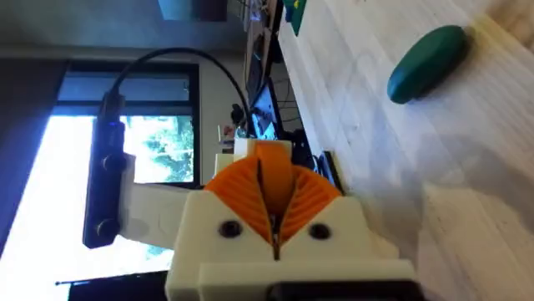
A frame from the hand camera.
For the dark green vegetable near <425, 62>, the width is 0.04 metres.
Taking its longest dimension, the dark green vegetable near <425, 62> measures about 0.08 metres.
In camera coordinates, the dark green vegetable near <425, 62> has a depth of 0.25 metres.
